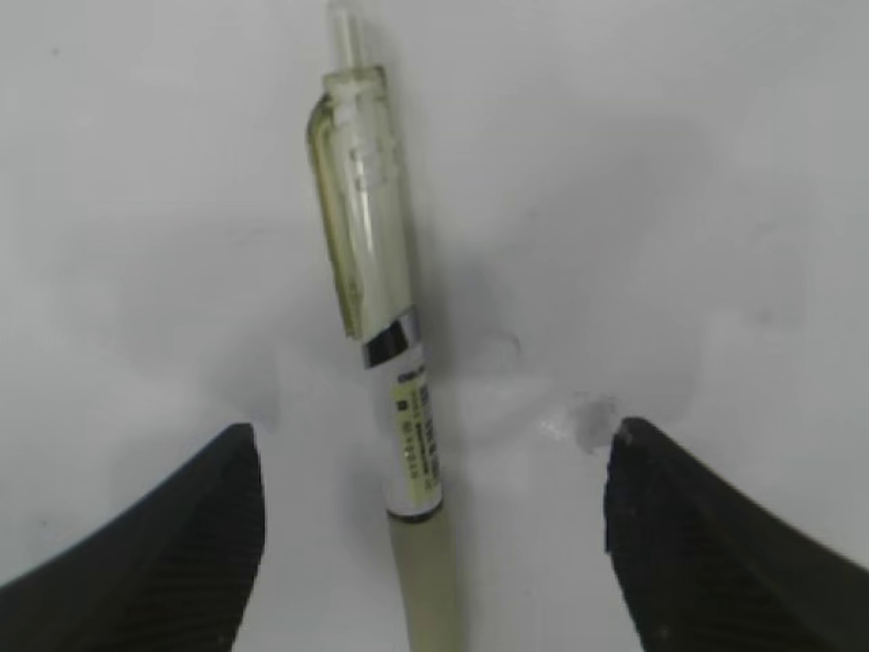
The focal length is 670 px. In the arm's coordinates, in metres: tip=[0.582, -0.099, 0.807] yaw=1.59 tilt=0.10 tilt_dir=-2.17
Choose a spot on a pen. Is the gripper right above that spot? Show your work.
Pen: pixel (383, 368)
Spot straight below the gripper: (432, 418)
Gap right in the image: about -0.009 m
Gap up in the image: about 0.010 m
Image right, in the arm's axes = (cos(yaw), sin(yaw)) = (cos(1.59), sin(1.59)) = (-0.019, 1.000)
Image up, in the arm's axes = (-sin(yaw), cos(yaw)) = (-1.000, -0.019)
Move = gap right * image right + gap up * image up = -0.009 * (-0.019, 1.000) + 0.010 * (-1.000, -0.019) = (-0.010, -0.009) m
Goal = tip + move = (0.582, -0.099) + (-0.010, -0.009) = (0.572, -0.108) m
Length of the move = sqrt((-0.010)^2 + (-0.009)^2) = 0.013 m
Lined up (within 0.02 m)? 0.013 < 0.02, so yes
